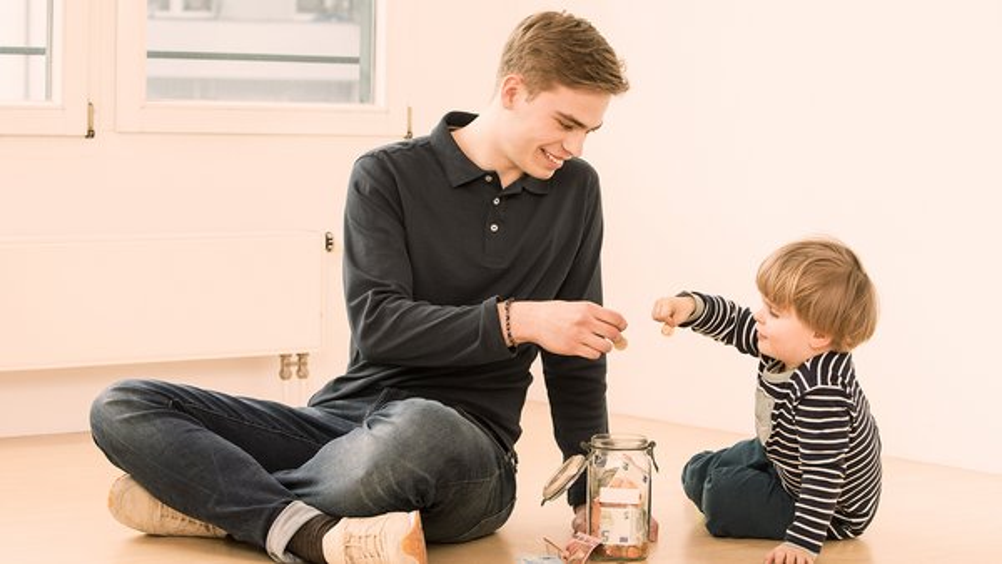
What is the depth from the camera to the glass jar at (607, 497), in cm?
225.6
